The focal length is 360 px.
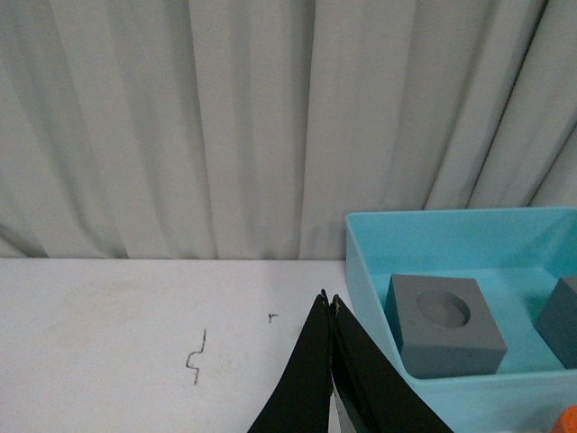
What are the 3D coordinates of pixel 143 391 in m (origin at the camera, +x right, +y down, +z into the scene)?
(-0.149, 0.175, 0.368)

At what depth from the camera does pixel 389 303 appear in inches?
14.85

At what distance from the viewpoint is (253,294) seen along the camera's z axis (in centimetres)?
48.3

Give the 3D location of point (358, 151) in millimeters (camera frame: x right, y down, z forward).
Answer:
(82, -83, 421)

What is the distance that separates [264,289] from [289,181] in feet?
0.494

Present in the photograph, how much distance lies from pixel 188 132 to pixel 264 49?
13.0cm

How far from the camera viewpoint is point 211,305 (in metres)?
0.466

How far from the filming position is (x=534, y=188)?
47.4 centimetres

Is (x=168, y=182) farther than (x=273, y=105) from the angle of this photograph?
Yes

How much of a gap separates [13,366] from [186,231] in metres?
0.244

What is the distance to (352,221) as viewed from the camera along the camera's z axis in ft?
1.500

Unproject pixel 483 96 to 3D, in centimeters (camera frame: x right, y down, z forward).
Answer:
(21.2, -13.6, 38.6)

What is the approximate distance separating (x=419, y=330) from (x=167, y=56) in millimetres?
367

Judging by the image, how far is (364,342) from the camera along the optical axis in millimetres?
78

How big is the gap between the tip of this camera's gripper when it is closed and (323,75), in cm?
31.2

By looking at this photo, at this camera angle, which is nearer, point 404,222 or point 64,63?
point 64,63

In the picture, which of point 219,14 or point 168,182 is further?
point 168,182

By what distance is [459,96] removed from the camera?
0.397 metres

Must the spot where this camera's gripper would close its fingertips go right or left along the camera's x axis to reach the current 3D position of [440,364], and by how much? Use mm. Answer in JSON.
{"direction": "right", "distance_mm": 130}

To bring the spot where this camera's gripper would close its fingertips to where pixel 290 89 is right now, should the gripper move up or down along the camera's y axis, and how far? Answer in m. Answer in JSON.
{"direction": "up", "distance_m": 0.162}

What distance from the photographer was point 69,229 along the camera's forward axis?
500 millimetres

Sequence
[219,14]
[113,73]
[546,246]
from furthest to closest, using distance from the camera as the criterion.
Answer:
[546,246] → [113,73] → [219,14]

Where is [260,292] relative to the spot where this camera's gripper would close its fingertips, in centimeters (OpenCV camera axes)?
(-4.6, 7.4, 38.3)

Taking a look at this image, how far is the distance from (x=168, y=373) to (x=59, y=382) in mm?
113

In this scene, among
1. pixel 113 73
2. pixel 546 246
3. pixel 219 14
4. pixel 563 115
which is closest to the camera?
pixel 219 14

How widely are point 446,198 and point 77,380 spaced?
1.586 ft

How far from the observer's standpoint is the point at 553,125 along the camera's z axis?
1.353 ft
